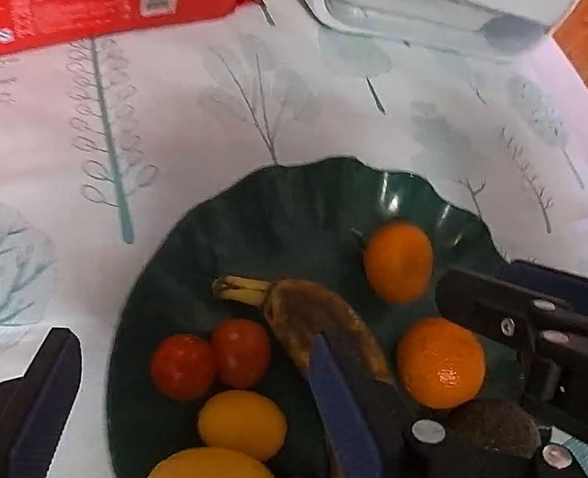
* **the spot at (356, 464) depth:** 3.4 inches
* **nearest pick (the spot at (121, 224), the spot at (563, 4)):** the spot at (121, 224)
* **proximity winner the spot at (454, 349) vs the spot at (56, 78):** the spot at (454, 349)
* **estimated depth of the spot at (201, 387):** 7.3 inches
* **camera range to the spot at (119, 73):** 10.3 inches
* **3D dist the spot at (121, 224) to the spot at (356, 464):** 7.1 inches
